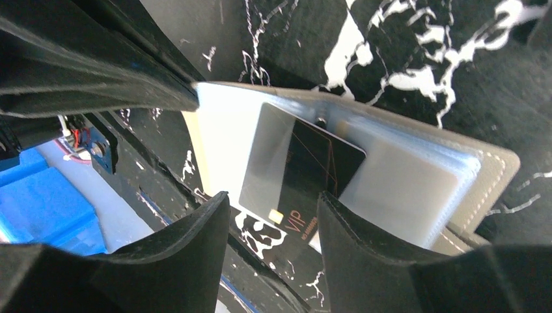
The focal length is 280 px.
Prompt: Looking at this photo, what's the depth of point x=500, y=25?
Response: 8.8 cm

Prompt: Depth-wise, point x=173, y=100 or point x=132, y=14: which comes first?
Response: point x=132, y=14

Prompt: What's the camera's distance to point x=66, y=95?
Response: 12.3 cm

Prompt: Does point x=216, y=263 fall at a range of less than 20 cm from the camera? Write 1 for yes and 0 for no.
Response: 1

